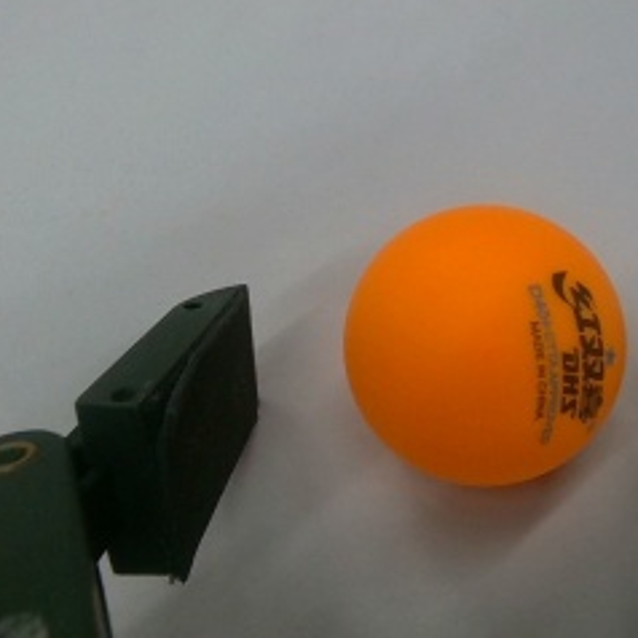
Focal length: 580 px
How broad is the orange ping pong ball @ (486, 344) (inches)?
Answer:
1.5 in
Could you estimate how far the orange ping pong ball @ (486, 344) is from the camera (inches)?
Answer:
2.8 in
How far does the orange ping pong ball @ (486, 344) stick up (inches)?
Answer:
1.5 in
